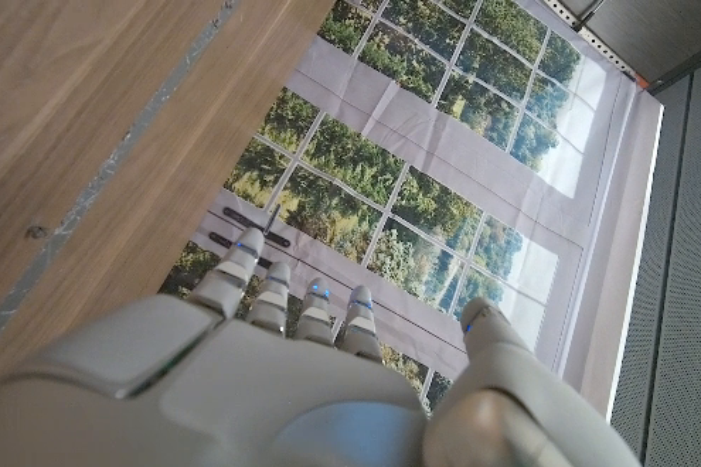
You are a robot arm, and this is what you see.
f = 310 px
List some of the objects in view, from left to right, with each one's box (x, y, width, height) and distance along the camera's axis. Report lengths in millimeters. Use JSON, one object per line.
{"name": "printed window backdrop", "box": [319, 0, 287, 174], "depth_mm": 767}
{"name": "grey perforated panel", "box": [610, 78, 80, 378], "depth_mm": 1216}

